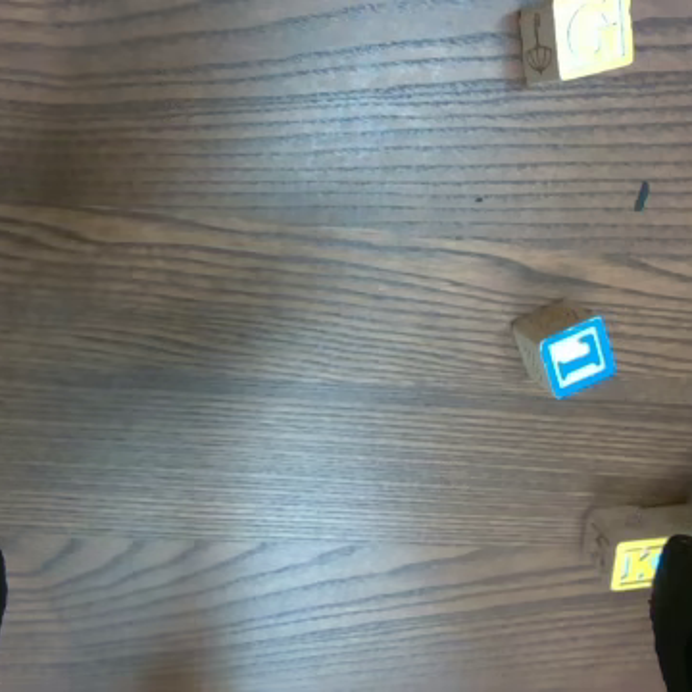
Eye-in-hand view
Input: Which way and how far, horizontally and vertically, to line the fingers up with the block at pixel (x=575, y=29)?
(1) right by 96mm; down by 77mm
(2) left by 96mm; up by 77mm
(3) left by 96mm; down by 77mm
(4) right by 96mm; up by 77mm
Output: (4) right by 96mm; up by 77mm
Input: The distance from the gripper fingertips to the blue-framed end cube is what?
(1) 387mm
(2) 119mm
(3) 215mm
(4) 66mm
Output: (3) 215mm
